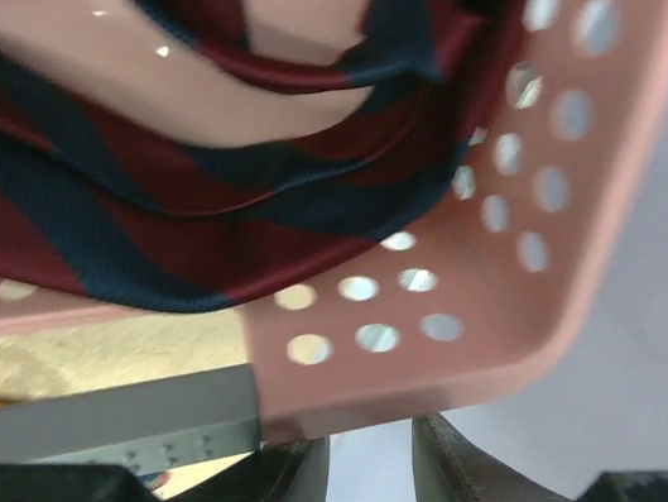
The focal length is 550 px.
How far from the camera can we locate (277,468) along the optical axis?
91 mm

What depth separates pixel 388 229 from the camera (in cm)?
13.4

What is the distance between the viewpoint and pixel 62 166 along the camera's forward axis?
0.126m

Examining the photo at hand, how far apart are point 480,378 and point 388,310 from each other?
0.084 feet

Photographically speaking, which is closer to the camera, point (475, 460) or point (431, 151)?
point (475, 460)

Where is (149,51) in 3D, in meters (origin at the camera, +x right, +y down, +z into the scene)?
(-0.044, -0.048, 0.136)

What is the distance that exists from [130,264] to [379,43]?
0.256 ft

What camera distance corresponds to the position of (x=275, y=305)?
0.407 ft

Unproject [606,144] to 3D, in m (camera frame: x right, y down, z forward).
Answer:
(0.048, -0.019, 0.093)

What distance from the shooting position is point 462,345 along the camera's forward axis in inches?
4.40

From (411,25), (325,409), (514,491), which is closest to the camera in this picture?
(514,491)

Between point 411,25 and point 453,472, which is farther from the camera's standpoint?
point 411,25

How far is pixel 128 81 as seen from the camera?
5.47 inches

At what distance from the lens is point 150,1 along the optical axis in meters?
0.123

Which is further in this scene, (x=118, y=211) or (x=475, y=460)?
(x=118, y=211)

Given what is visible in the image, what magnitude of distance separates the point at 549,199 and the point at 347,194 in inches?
2.05

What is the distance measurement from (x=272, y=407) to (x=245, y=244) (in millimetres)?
43

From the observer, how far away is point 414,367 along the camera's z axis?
109 mm

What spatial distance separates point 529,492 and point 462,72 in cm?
9.4

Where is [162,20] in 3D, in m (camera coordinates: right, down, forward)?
(-0.037, -0.050, 0.124)

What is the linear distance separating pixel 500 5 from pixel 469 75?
0.055ft

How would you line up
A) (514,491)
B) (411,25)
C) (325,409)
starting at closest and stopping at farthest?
(514,491), (325,409), (411,25)

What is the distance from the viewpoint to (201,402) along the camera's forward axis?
10.5 centimetres
